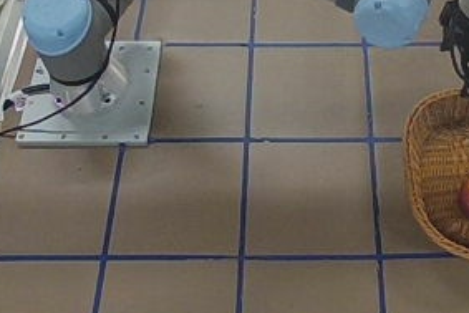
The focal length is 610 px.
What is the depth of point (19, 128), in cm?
118.5
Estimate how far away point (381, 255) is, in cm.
106.3
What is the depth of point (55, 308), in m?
1.022
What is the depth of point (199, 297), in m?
1.030
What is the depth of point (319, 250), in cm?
107.0
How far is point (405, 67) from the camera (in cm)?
126.8
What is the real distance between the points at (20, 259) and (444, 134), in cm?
80.0
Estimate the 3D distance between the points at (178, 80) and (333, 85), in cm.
32.0
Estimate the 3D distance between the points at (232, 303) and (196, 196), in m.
0.217
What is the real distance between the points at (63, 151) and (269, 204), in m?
0.414
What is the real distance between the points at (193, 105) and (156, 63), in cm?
12.9
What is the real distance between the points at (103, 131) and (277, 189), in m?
0.359
